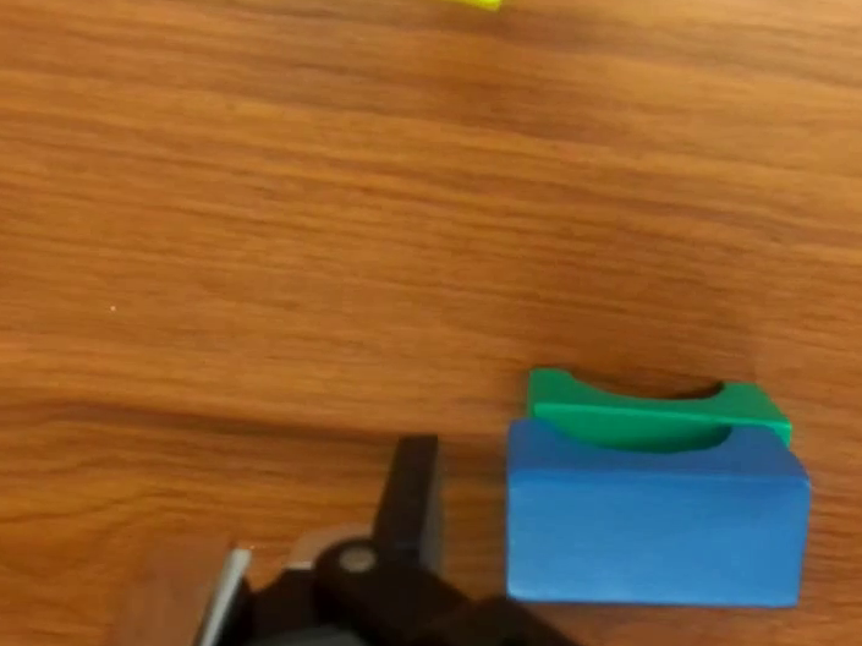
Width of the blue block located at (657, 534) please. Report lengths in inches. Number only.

1.3

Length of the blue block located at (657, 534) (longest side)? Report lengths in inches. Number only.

2.5

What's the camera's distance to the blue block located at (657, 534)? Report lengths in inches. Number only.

7.7

